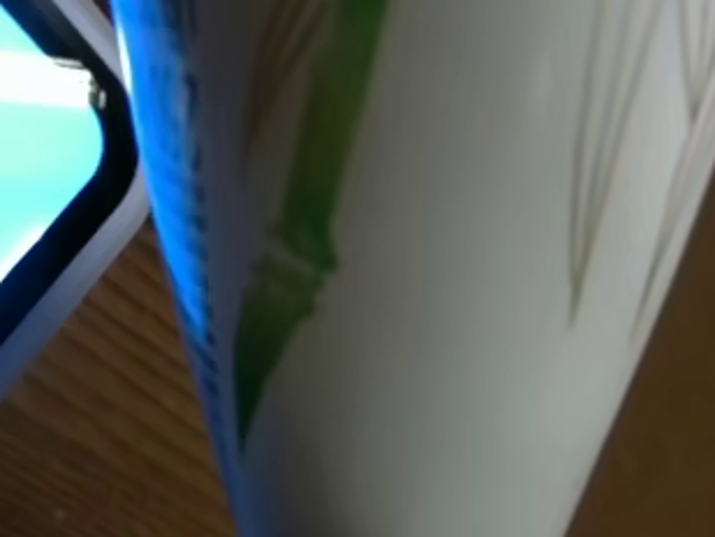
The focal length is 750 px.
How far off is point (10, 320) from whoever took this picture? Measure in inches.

4.6

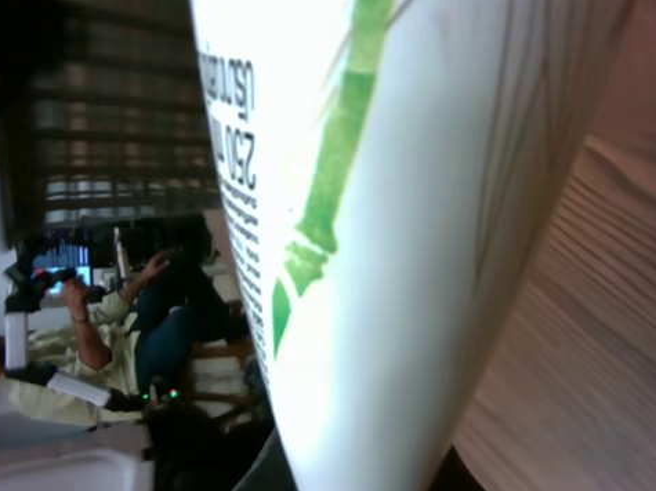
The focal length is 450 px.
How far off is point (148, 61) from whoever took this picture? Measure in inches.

16.6

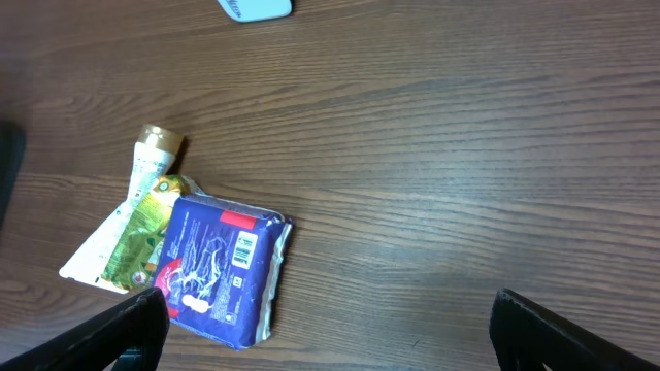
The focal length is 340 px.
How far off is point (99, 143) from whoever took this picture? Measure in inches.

18.9

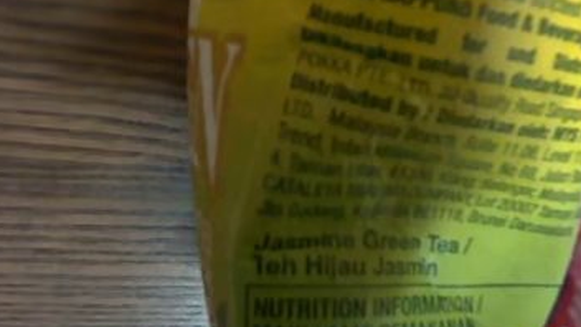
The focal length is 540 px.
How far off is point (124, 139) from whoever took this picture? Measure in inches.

4.8

